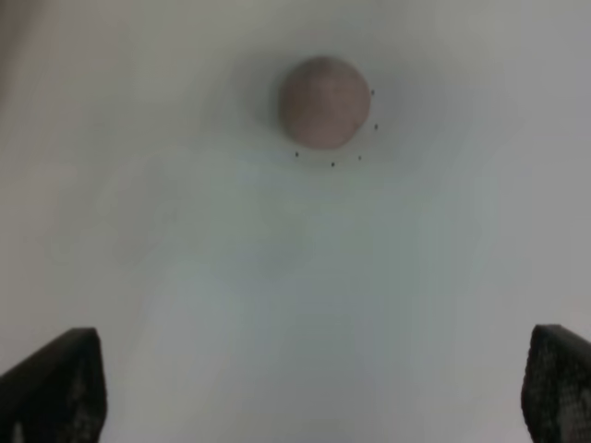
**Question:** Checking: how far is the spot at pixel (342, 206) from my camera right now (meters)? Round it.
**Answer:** Maybe 0.41 m.

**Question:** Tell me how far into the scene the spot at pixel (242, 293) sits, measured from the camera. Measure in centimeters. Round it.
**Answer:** Roughly 39 cm from the viewpoint.

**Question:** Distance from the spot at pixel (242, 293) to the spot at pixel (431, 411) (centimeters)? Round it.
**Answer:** 15 cm

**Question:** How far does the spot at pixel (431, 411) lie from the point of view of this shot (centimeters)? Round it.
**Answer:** It's 36 cm away.

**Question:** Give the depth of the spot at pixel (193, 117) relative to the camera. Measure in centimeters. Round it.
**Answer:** Close to 44 cm.

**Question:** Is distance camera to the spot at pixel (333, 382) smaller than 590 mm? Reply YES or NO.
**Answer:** YES

